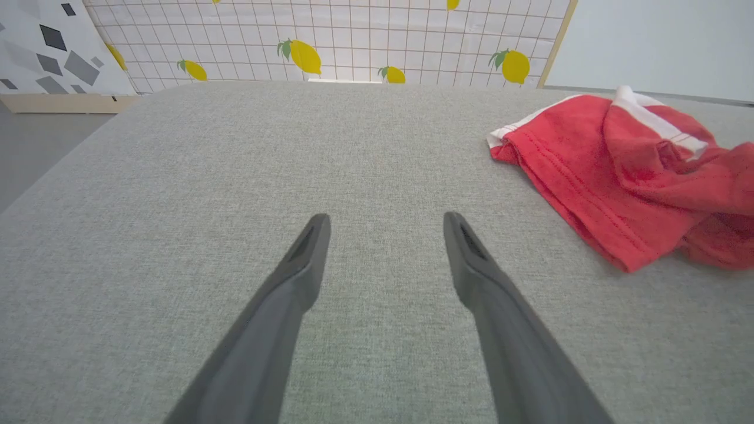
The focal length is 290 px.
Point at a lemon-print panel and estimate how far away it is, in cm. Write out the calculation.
Pixel: (353, 36)
Edge pixels: (112, 46), (558, 46)
Size in the image = 558 − 112 = 446 px
Physical size ≈ 126.8 cm
Depth = focal length × physical size ÷ size in the image = 290 × 126.8 ÷ 446 = 82.4 cm
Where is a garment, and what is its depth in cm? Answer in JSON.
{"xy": [589, 171], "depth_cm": 18.3}
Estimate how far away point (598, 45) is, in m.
0.915
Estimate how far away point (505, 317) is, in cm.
6.4
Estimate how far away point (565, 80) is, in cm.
100.5
